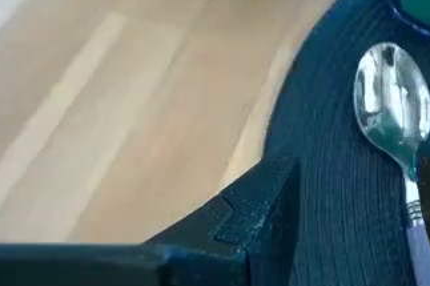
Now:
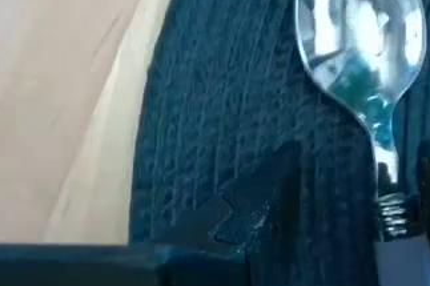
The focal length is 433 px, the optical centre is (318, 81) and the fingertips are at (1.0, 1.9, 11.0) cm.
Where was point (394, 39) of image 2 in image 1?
[413, 106]
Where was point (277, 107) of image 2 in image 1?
[342, 154]
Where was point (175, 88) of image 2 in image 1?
[279, 141]
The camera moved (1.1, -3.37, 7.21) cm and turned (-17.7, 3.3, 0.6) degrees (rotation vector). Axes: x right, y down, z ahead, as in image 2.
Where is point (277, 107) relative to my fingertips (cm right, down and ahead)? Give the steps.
Same point in image 1: (342, 154)
Lens distortion: small
Corrected for the turn = (342, 154) rotated by (17.7, -3.3, -0.6) degrees = (317, 19)
Disparity in y = 19 - 107 = -88 px
Pixels from centre = 19 - 81 = -62 px
Depth = (focal length * move down - pixels from centre * move ahead) / disparity = (433 * (-3.37) - (-62) * 7.21) / (-88) = (-1459.21 - (-447.02)) / (-88) = -1012.19 / (-88) = 11.5 cm
Right of the camera = (x - centre x) * depth / focal length = (277 - 318) * 11.5 / 433 = -1.1 cm
Down from the camera = (y - centre y) * depth / focal length = (107 - 81) * 11.5 / 433 = 0.7 cm
Offset = (right, down, depth) - fingertips = (-1.1, 0.7, 11.5) - (1.0, 1.9, 11.0) = (-2.1, -1.2, 0.5) cm
Is that point where the fingertips would close? maybe
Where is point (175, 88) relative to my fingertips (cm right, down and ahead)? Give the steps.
Same point in image 1: (279, 141)
Lens distortion: small
Corrected for the turn = (279, 141) rotated by (17.7, -3.3, -0.6) degrees = (253, 7)
Disparity in y = 7 - 88 = -81 px
Pixels from centre = 7 - 81 = -74 px
Depth = (focal length * move down - pixels from centre * move ahead) / disparity = (433 * (-3.37) - (-74) * 7.21) / (-81) = (-1459.21 - (-533.54)) / (-81) = -925.67 / (-81) = 11.4 cm
Right of the camera = (x - centre x) * depth / focal length = (175 - 318) * 11.4 / 433 = -3.8 cm
Down from the camera = (y - centre y) * depth / focal length = (88 - 81) * 11.4 / 433 = 0.2 cm
Offset = (right, down, depth) - fingertips = (-3.8, 0.2, 11.4) - (1.0, 1.9, 11.0) = (-4.8, -1.7, 0.4) cm
Is that point where the fingertips would close? maybe
